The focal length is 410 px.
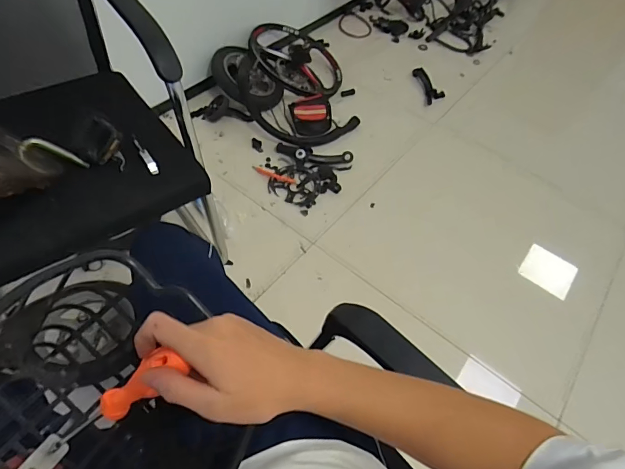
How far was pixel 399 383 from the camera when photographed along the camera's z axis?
13.77 inches

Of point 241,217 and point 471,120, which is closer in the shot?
point 241,217

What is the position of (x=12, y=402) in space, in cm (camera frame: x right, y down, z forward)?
(-28.7, 16.1, 39.2)

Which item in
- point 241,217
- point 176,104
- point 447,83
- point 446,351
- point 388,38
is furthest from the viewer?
point 388,38

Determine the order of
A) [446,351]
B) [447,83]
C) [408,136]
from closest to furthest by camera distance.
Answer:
[446,351] → [408,136] → [447,83]

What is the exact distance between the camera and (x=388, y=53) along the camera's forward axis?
1.89m

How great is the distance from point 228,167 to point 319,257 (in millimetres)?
449

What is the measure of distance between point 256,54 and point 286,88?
173 millimetres

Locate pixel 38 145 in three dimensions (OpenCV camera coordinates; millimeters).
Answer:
(-477, -155, 714)

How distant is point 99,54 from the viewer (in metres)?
0.94

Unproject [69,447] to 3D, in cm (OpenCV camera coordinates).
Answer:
(-23.9, 20.9, 40.2)

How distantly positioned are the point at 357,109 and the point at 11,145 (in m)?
1.21

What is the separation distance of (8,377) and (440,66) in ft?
6.32

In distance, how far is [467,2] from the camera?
2049mm

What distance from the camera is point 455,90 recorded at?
173.5cm

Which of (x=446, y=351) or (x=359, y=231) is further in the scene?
(x=359, y=231)

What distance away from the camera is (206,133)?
145.4 centimetres

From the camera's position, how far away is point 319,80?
5.537 feet

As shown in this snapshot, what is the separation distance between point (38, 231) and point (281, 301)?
619 mm

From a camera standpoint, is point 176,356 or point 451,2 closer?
point 176,356

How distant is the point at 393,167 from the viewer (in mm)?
1418

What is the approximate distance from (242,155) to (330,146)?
32.4 centimetres

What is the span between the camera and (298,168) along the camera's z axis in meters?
1.42
